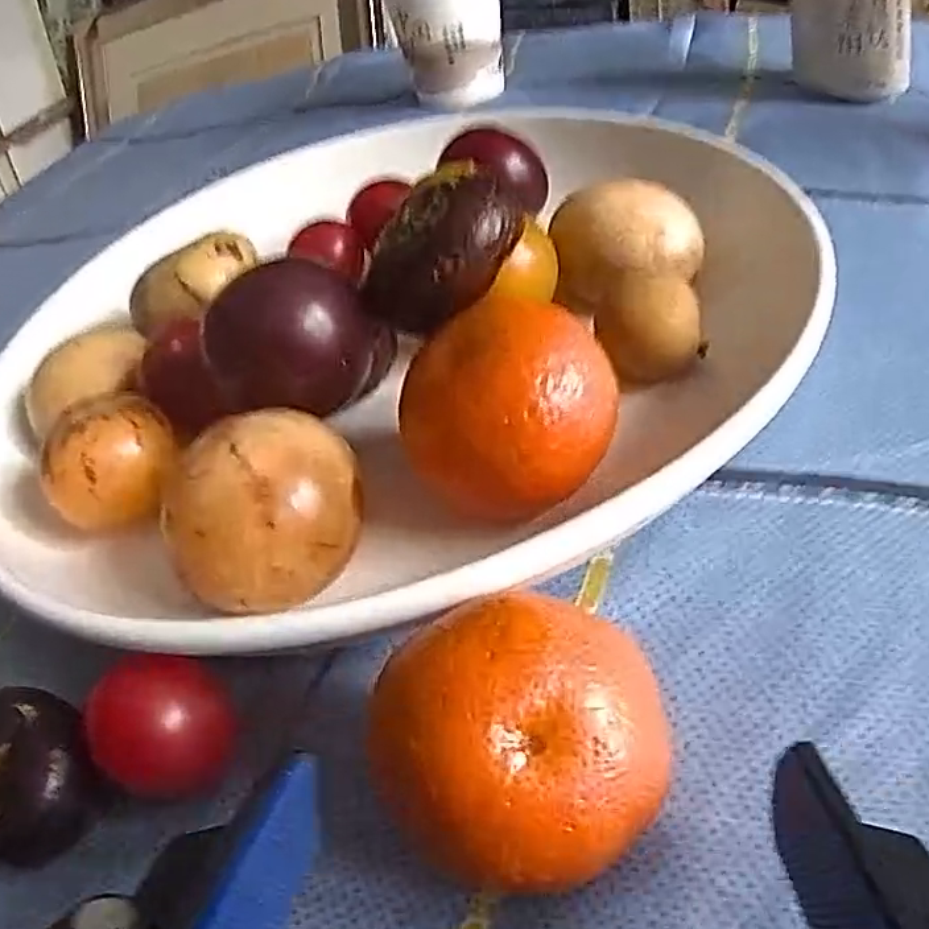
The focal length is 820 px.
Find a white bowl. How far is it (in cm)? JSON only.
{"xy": [768, 277], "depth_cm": 19.9}
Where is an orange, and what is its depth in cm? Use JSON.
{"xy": [519, 730], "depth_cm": 11.0}
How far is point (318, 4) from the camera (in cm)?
105.4
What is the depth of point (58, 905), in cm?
13.5
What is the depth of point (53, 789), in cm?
13.2
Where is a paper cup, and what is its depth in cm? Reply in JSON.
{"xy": [446, 9], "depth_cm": 37.5}
